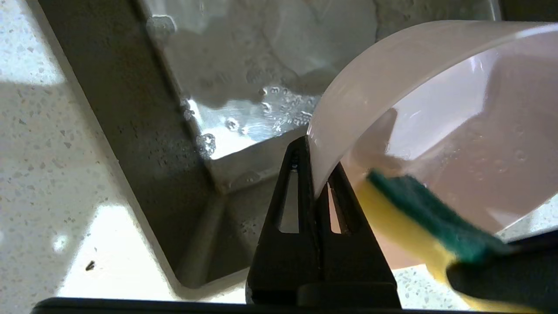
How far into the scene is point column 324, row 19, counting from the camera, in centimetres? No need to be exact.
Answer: 40
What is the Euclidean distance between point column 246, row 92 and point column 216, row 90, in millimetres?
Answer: 43
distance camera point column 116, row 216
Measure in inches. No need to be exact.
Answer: 8
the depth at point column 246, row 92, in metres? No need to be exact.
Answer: 0.40
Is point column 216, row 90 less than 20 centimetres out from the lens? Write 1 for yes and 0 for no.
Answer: 0
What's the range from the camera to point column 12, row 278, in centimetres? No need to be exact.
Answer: 19
